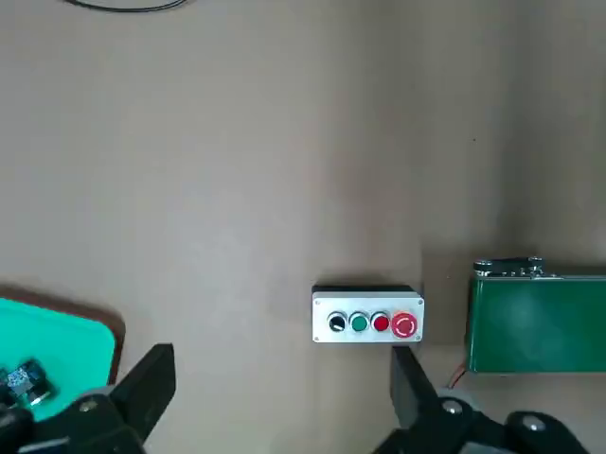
Suppose a check flags an error unless the red button at (404, 325) sits right of the gripper from the camera's view. Would the check pass? Answer in JSON.
=> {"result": "yes"}
If the gripper moved sideways into the red button at (404, 325), which side of the gripper, right or left, would trail behind the contact, as the camera sees it? Answer in JSON.
=> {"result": "left"}
Could a small rightward step, from the camera's view, help line the gripper up with the green button at (358, 323)? Answer in JSON.
=> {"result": "yes"}
